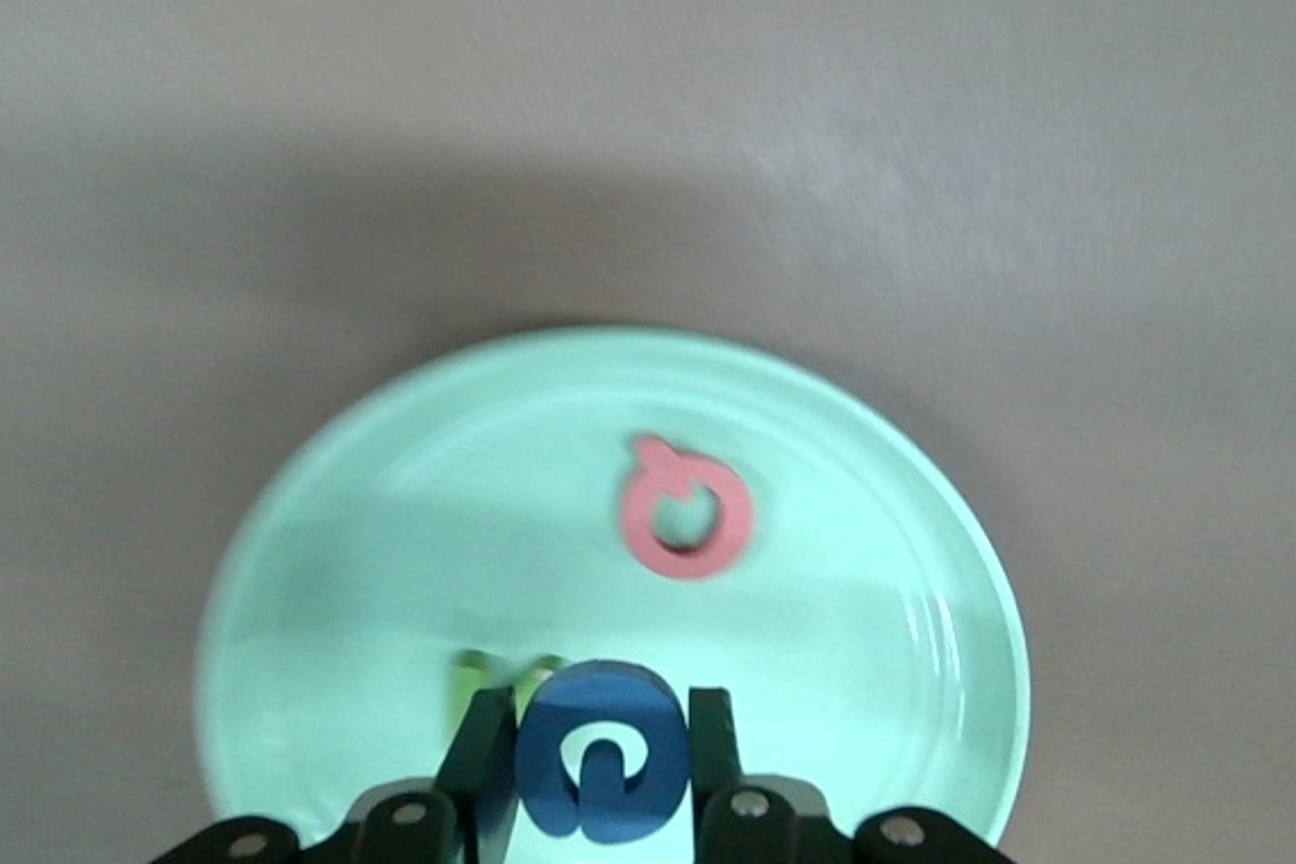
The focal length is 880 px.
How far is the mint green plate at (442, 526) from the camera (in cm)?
20.1
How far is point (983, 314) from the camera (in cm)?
21.2
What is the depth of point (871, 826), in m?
0.110
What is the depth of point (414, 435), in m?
0.203
